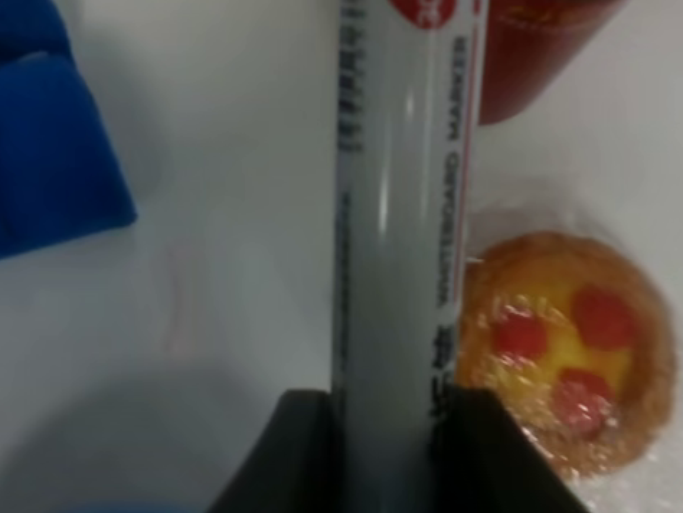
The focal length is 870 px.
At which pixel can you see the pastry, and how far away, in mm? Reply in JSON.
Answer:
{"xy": [567, 353], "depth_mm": 249}

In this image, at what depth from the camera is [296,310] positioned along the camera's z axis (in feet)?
0.90

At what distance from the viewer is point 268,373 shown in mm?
269

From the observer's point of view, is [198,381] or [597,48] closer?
[198,381]

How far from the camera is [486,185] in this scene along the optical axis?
0.957ft

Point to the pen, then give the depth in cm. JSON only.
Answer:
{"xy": [398, 179], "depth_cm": 9.4}

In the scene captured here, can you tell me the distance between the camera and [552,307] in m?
0.25

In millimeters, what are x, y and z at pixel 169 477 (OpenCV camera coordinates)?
(-51, 65, 259)

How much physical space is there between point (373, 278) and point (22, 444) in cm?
19.0

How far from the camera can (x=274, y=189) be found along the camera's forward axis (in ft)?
0.92

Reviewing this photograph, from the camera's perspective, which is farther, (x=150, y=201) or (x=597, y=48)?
(x=597, y=48)

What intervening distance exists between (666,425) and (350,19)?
234 millimetres

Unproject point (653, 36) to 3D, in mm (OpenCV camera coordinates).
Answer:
(113, -79, 313)

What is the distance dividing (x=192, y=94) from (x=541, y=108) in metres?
0.12

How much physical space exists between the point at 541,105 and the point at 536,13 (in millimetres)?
93

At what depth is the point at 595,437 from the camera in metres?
0.25

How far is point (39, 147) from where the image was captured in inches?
8.75

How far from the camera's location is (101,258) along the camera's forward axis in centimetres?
26.7

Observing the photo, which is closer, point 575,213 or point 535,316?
point 535,316
